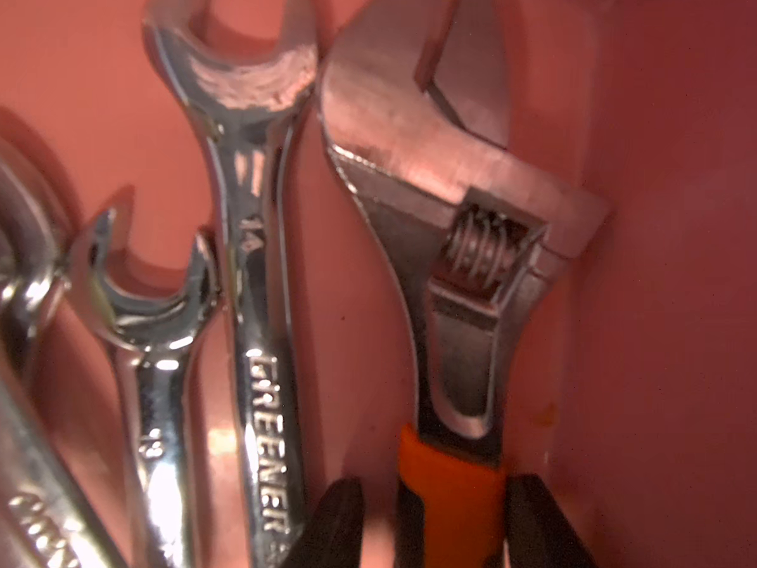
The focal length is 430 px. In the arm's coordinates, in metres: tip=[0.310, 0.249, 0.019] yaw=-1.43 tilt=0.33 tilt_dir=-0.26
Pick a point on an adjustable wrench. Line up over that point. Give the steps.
Adjustable wrench: pixel (471, 182)
Going straight down, the gripper lands at: (421, 517)
Gap right in the image ≈ 0.009 m
Gap up in the image ≈ 0.068 m
Image right, in the arm's axes = (cos(yaw), sin(yaw)) = (cos(-1.43), sin(-1.43)) = (0.140, -0.990)
Image up, in the arm's axes = (-sin(yaw), cos(yaw)) = (0.990, 0.140)
Move = gap right * image right + gap up * image up = 0.009 * (0.140, -0.990) + 0.068 * (0.990, 0.140) = (0.069, 0.001) m
Goal = tip + move = (0.310, 0.249) + (0.069, 0.001) = (0.379, 0.250) m
Distance to move = sqrt(0.069^2 + 0.001^2) = 0.069 m
Lined up to begin with (within 0.02 m)? 0.069 >= 0.02, so no
